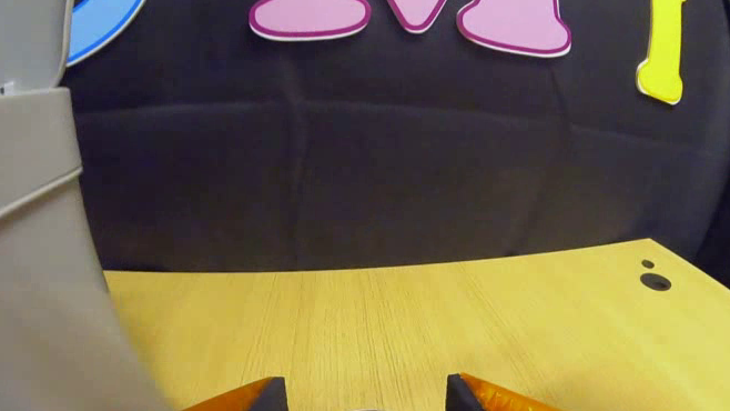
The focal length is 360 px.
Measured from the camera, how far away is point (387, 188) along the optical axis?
0.423m

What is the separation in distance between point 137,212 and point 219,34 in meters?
0.266

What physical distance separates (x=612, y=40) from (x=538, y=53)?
139 millimetres

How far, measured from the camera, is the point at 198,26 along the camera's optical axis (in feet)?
0.961

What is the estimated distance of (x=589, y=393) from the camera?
24.9 centimetres

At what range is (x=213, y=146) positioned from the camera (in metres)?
0.362

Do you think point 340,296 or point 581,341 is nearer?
point 581,341

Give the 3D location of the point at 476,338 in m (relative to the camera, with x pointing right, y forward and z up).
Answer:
(0.122, 0.350, -0.164)

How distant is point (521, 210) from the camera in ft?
1.537

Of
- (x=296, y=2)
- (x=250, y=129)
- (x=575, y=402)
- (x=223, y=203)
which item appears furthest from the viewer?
(x=223, y=203)

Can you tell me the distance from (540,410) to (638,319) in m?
0.397

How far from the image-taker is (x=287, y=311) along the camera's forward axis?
39.5 cm

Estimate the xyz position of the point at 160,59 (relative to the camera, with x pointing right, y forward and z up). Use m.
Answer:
(-0.217, 0.303, 0.178)

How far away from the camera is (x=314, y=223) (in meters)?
0.437

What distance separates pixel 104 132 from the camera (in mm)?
328

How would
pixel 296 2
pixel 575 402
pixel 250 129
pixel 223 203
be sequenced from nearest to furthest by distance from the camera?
pixel 575 402, pixel 296 2, pixel 250 129, pixel 223 203

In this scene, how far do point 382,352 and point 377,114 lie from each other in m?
0.284

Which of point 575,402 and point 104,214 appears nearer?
point 575,402

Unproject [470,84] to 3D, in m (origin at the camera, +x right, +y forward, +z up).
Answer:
(0.118, 0.364, 0.153)

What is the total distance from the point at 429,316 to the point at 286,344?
168mm

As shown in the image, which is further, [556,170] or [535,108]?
[556,170]

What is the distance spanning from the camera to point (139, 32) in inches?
11.11

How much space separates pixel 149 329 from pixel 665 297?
711 millimetres
